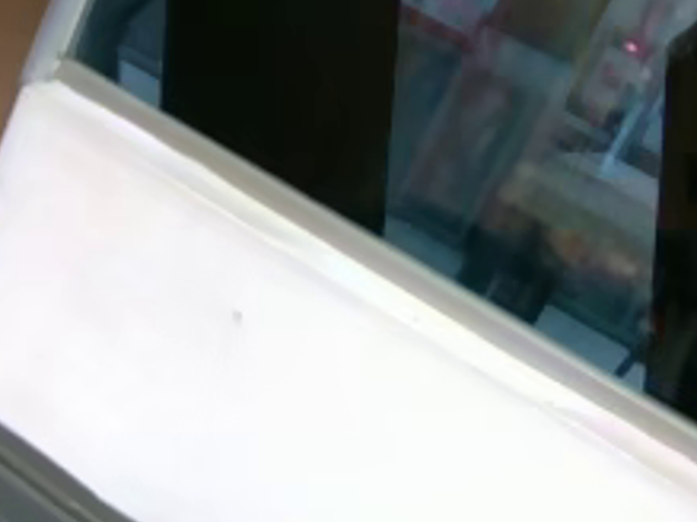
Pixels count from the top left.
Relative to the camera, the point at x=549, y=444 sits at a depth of 68.6 cm.
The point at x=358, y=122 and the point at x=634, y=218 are 20.8 cm apart.
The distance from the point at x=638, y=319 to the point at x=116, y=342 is 38.6 cm.
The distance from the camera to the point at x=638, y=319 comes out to 70.2 cm.
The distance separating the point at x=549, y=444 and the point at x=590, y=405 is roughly 3.8 cm.
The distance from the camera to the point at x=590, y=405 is 67.7 cm.
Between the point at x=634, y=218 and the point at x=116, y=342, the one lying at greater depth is the point at x=116, y=342.
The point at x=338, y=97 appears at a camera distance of 75.7 cm.
